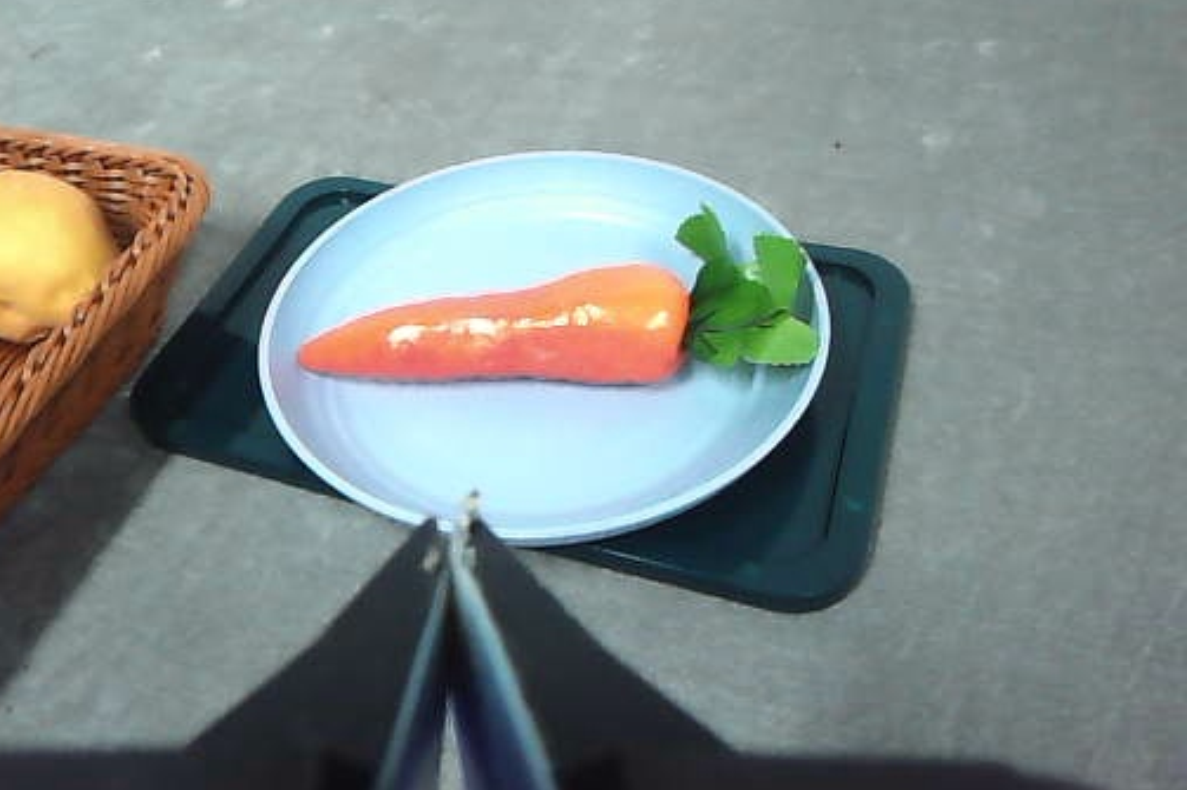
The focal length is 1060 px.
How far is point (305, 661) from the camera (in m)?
0.092
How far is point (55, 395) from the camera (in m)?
0.357
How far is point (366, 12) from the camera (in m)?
0.616
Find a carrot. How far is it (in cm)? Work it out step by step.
Position in the image: (591, 326)
Edges: (348, 323), (685, 323)
Size in the image = 685 - 348 = 337 px
Actual size ~ 11.7 cm
Distance = focal length * actual size / size in the image = 1060 * 11.7 / 337 = 36.8 cm
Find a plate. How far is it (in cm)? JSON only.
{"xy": [569, 463], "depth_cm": 35.2}
